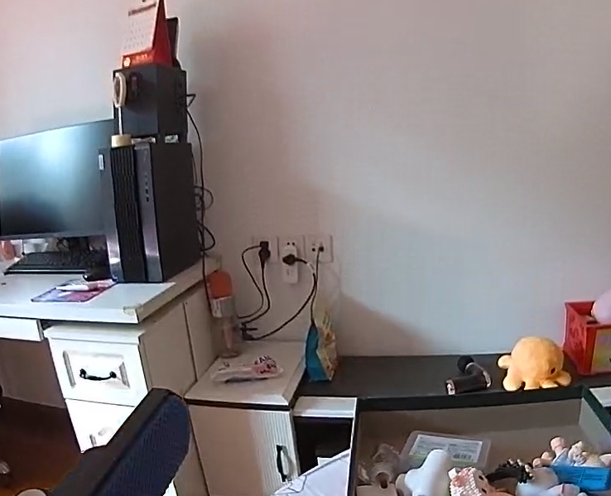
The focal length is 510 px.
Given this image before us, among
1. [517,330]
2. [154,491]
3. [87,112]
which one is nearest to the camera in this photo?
[154,491]

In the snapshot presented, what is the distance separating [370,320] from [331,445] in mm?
437

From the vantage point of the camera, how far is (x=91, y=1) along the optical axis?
1605mm

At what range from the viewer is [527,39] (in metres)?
1.35

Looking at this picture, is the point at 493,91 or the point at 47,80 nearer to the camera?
the point at 493,91

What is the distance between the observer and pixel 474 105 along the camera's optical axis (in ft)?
4.63

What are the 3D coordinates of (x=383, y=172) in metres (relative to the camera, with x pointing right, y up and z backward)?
(0.231, 0.225, -1.498)

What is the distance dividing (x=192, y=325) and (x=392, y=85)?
0.91 meters

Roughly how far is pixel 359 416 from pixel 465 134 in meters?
1.10

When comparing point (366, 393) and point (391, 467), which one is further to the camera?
point (366, 393)

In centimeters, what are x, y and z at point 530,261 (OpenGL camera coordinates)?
(68.3, -4.2, -145.2)

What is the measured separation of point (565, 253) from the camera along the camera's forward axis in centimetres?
142.6

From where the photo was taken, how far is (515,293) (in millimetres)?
1477

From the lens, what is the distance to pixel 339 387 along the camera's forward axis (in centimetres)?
139.7

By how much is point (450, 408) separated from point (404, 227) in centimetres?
99.6

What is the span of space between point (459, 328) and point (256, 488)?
2.594 feet

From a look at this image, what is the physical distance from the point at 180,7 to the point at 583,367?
169.5cm

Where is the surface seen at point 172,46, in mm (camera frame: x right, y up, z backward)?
(-410, 584, -1395)

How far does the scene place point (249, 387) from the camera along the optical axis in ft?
4.39

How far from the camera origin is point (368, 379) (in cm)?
142.9

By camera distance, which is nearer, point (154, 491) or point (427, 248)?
point (154, 491)

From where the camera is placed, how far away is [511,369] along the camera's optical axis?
1.27m

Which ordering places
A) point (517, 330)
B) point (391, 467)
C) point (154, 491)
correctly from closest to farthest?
1. point (154, 491)
2. point (391, 467)
3. point (517, 330)
